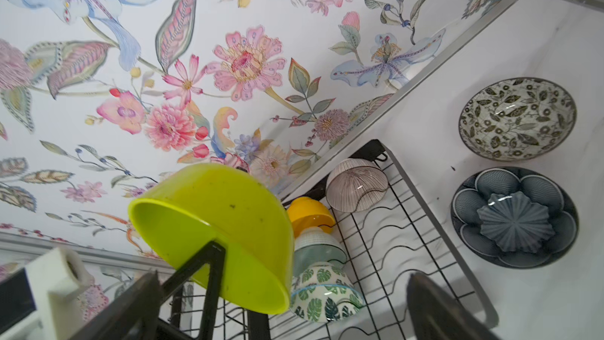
The distance separating the yellow bowl @ (308, 213) from the fingertips is 40cm.
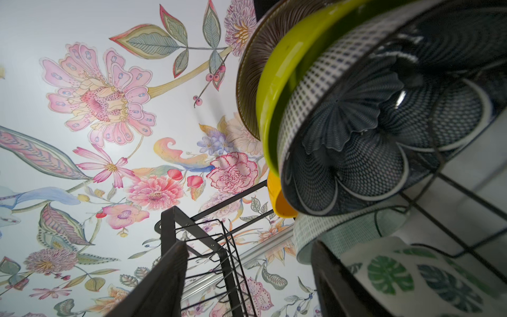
The distance separating the brown ribbed bowl @ (289, 11) from the fingertips is 13cm.
